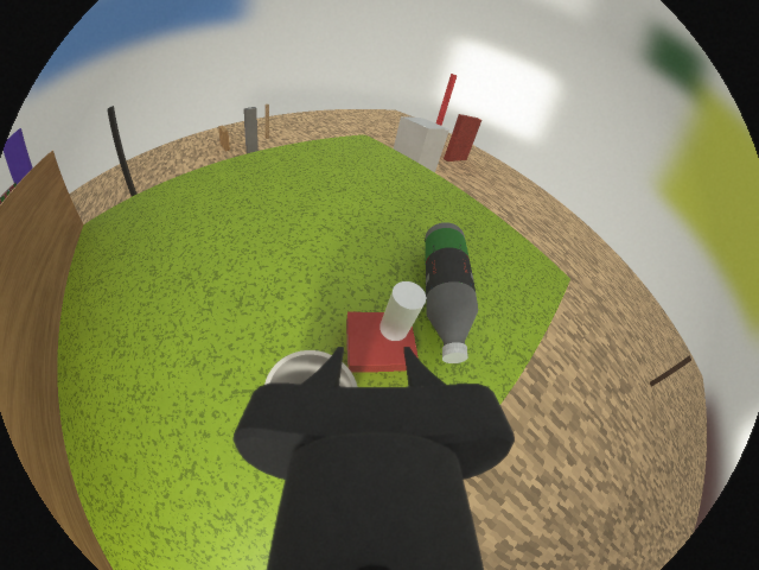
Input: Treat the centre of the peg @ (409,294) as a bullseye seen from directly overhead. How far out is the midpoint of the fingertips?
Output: 0.08 meters
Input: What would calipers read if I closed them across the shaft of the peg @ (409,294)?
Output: 0.03 meters
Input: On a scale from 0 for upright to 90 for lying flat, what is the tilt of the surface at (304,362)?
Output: 0°
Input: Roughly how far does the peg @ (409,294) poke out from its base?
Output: 0.07 meters
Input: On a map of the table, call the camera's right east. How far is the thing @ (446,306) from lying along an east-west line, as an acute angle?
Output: 83°
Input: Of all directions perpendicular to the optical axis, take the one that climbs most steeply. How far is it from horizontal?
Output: 41°
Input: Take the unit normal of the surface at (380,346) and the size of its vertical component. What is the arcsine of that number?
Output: 90°
